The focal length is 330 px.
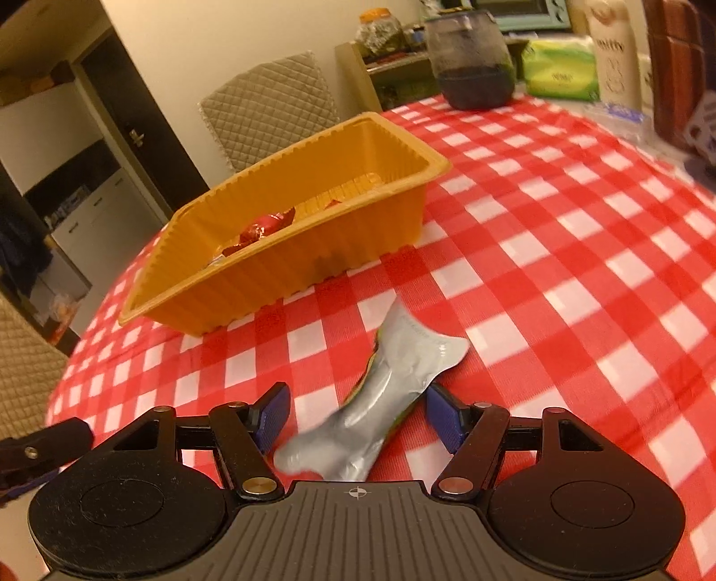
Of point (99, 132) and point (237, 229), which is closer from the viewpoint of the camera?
point (237, 229)

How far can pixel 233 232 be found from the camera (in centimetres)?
38.7

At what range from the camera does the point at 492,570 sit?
0.035 meters

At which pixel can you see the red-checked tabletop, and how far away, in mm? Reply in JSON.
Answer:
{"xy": [560, 268], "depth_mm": 191}

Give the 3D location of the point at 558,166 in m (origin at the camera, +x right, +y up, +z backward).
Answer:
(0.194, 0.137, -0.260)

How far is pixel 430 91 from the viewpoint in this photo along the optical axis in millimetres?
1164

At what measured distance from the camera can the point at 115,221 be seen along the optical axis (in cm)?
213.7

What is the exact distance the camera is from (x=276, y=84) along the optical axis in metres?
0.921

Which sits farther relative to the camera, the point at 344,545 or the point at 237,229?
the point at 237,229

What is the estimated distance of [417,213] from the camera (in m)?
0.228

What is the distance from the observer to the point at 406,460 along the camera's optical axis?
149 millimetres

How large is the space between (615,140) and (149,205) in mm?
3394

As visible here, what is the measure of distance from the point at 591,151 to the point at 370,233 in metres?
0.261

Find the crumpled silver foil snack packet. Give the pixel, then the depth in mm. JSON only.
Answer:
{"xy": [385, 393], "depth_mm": 144}

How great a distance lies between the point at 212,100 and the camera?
89.8 centimetres

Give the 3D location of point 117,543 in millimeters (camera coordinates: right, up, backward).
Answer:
(-38, -38, -33)

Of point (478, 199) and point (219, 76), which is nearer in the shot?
point (478, 199)

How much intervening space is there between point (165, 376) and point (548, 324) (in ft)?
0.985

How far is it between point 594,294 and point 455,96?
40.4cm

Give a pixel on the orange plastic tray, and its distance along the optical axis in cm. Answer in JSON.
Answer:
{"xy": [287, 264], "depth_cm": 23.5}
